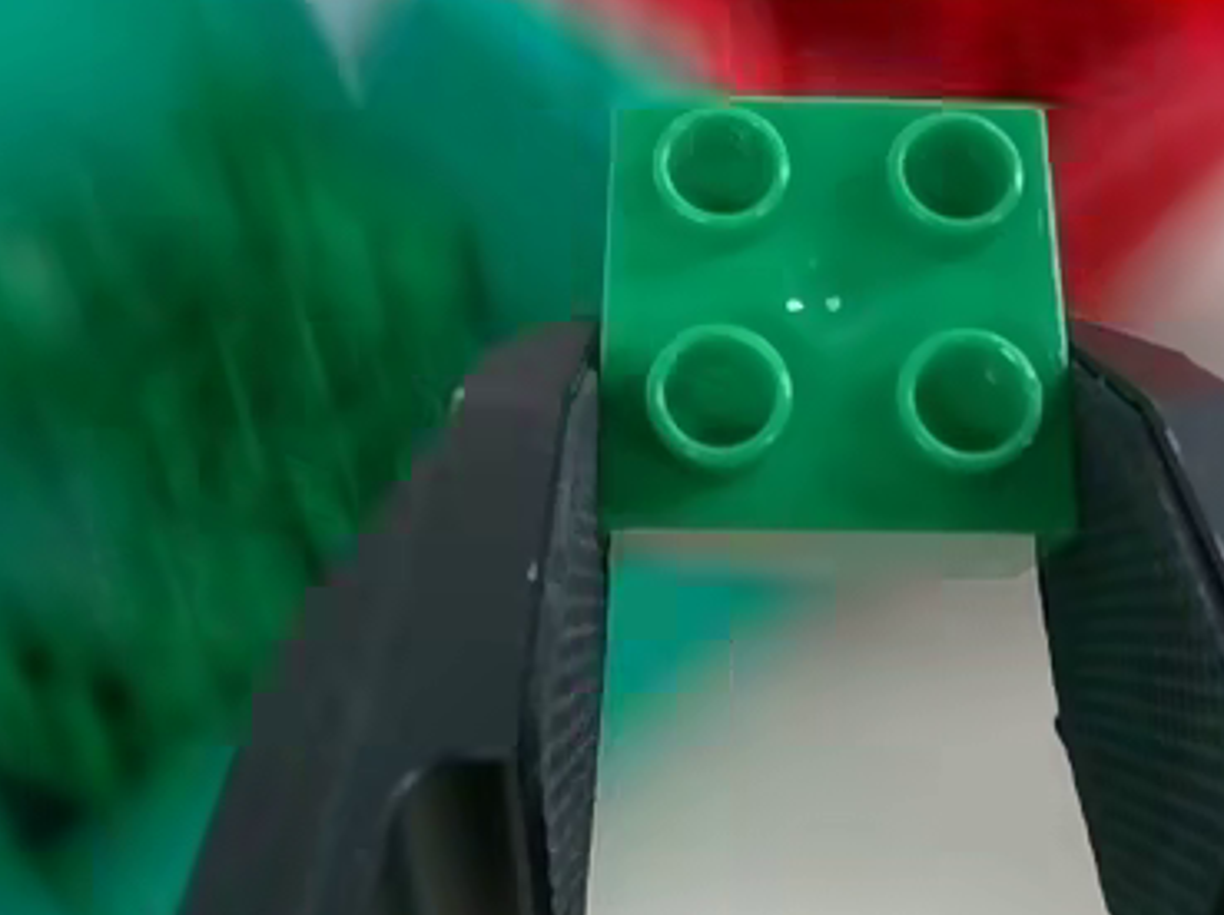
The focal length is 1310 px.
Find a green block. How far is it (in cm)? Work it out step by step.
Position in the image: (830, 319)
Opposite edges: (602, 316), (1063, 316)
Size in pixels = 1063 − 602 = 461 px
Real size ≈ 3.1 cm
Depth = focal length × real size / size in pixels = 1310 × 3.1 / 461 = 8.8 cm
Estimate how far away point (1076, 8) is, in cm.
26.3
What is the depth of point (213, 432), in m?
0.209
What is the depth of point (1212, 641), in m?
0.062
